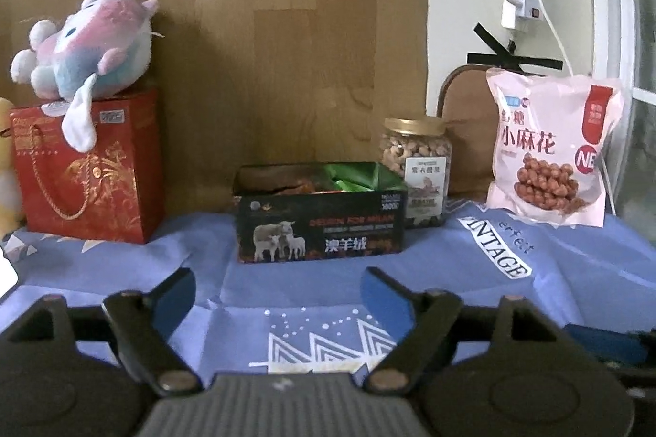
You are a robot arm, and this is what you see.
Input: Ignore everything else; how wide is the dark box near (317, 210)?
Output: 19.3 cm.
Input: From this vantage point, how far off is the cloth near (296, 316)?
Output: 31.3 cm.
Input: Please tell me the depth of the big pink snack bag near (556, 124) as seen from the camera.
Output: 39.4 cm.
